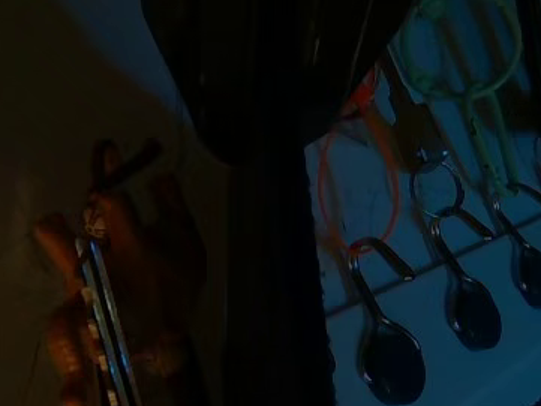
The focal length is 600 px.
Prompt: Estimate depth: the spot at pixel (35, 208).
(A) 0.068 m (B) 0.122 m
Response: (B)

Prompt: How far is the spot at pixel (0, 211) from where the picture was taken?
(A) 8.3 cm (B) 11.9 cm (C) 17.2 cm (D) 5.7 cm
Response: (B)

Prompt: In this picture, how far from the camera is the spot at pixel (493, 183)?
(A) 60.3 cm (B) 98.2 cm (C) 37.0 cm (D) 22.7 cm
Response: (D)

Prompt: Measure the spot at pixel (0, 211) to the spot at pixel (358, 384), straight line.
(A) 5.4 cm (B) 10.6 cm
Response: (B)

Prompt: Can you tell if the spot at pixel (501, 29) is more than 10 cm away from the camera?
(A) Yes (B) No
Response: (A)

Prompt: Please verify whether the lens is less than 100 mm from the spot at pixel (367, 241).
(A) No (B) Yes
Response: (A)

